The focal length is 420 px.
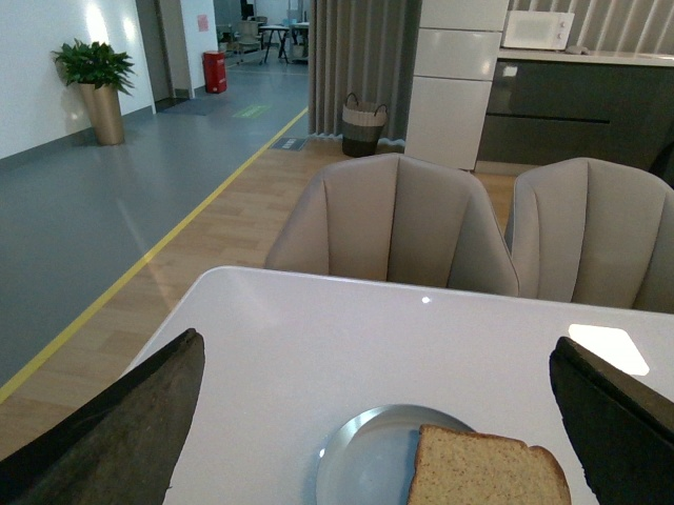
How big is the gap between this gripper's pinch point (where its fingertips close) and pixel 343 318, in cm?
61.0

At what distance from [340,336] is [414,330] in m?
0.12

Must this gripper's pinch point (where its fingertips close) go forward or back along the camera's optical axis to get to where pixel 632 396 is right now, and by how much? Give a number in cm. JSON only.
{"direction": "back", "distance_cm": 2.5}

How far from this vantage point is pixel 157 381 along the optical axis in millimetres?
78

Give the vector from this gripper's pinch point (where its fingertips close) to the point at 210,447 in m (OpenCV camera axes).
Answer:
(-0.155, 0.198, 0.381)

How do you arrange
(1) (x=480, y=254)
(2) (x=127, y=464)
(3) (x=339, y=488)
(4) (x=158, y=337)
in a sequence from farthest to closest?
1. (1) (x=480, y=254)
2. (4) (x=158, y=337)
3. (3) (x=339, y=488)
4. (2) (x=127, y=464)

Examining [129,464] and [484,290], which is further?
[484,290]

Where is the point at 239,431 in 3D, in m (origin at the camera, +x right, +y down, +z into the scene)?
(-0.116, 0.208, 0.500)

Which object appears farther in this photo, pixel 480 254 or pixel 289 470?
pixel 480 254

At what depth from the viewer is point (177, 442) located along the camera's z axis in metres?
0.09

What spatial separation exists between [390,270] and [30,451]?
0.84m

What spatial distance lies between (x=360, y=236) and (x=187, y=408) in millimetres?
767

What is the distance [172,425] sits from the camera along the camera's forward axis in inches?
3.29

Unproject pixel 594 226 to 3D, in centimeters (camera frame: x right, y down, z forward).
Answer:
(53.1, -6.5, 85.8)

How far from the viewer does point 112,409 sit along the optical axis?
0.230 feet

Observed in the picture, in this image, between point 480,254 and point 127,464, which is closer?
point 127,464

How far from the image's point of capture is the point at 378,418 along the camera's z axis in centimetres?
49.1

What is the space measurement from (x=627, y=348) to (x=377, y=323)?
388 millimetres

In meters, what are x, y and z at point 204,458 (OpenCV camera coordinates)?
(-0.149, 0.226, 0.471)

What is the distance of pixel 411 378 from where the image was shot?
1.903 feet

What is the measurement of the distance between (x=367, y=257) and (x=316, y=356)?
300mm

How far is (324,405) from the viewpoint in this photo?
21.03 inches

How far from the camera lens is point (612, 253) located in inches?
33.82

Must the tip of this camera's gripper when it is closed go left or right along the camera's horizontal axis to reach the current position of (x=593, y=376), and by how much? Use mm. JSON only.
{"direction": "right", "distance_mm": 43}

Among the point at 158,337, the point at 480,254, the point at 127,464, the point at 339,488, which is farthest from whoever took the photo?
the point at 480,254

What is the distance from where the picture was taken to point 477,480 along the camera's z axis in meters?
0.41
